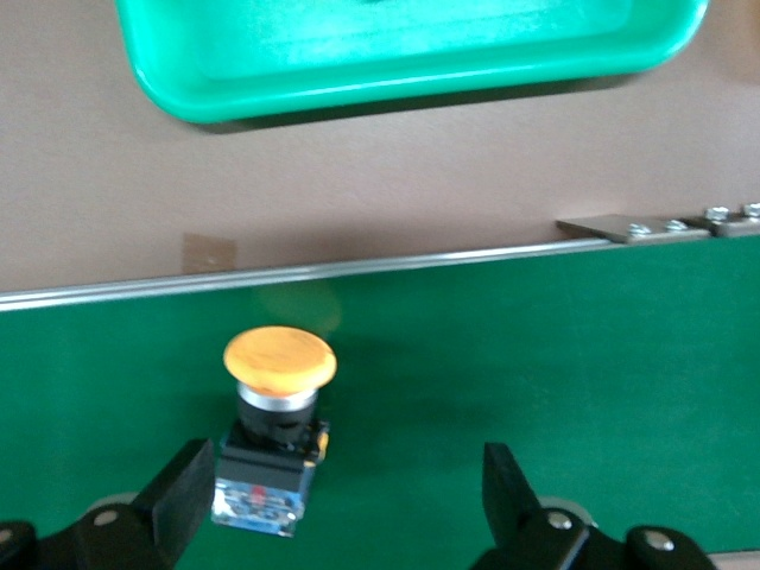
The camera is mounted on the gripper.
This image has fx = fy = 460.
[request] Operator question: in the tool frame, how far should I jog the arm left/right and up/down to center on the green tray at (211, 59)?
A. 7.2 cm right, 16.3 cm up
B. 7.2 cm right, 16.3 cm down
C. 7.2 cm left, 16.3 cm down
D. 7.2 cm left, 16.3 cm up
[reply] D. 7.2 cm left, 16.3 cm up
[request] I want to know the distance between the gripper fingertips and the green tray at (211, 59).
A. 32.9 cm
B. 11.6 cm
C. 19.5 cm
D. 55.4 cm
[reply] C. 19.5 cm
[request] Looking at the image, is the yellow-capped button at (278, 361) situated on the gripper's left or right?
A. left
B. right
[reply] A. left
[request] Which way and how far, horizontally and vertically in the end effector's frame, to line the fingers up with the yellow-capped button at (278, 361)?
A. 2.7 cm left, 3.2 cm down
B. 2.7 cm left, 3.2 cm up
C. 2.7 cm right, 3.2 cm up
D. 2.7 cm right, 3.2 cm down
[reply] B. 2.7 cm left, 3.2 cm up
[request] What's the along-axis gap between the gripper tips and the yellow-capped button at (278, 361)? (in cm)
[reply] 0.6 cm
